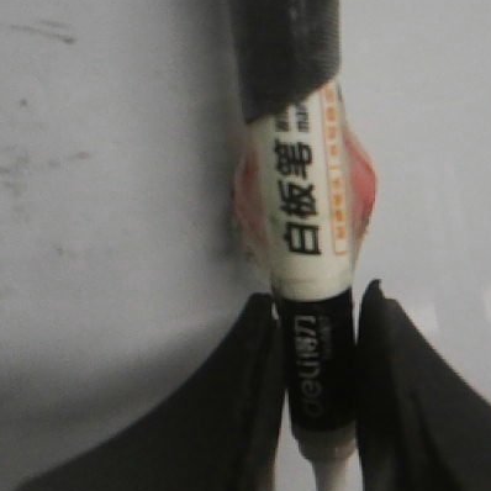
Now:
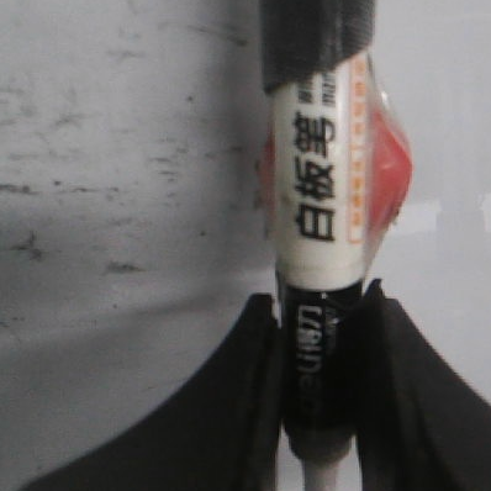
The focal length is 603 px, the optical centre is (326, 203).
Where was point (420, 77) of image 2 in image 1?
hidden
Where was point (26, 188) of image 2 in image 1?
out of view
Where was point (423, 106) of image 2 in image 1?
hidden
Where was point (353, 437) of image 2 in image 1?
on the gripper
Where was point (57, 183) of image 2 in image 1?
out of view
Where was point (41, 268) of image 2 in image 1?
out of view
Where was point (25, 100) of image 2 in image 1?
out of view
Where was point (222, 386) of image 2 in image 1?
on the gripper
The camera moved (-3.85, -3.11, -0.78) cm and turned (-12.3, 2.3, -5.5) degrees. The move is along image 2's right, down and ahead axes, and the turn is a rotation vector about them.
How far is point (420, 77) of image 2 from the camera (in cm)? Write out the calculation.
Match in image 1: hidden, so can't triangulate
Depth ≈ 14.3 cm
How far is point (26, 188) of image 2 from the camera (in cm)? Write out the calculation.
Match in image 1: out of view, so can't triangulate
Depth ≈ 13.2 cm
